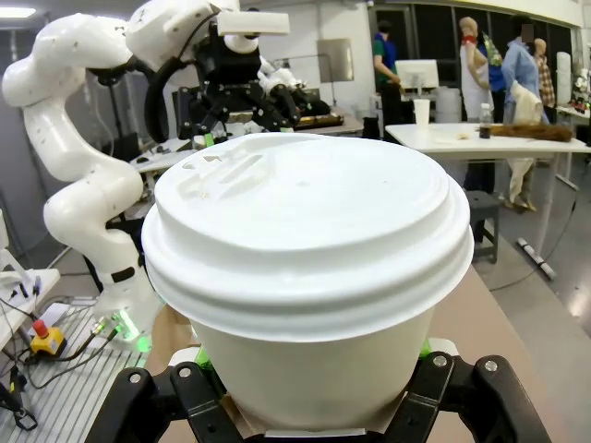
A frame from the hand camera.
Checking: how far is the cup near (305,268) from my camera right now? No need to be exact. 0.06 metres.
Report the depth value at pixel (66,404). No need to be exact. 0.55 metres.
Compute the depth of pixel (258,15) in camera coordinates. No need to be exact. 0.30 metres.
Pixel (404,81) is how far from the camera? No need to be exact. 4.26 metres.
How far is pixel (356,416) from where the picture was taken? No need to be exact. 0.09 metres.
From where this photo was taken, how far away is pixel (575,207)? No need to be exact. 2.48 metres.
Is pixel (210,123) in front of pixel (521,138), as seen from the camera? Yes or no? Yes.
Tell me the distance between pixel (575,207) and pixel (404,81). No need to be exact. 2.86 metres.
